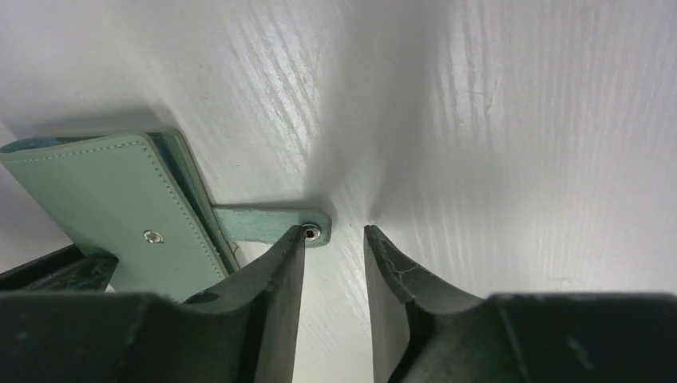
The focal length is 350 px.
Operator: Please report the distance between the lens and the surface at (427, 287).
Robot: Looks like 3.2 inches.
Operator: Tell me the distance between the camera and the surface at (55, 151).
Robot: Somewhere near 5.4 inches.
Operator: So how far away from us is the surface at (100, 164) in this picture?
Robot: Close to 5.5 inches.
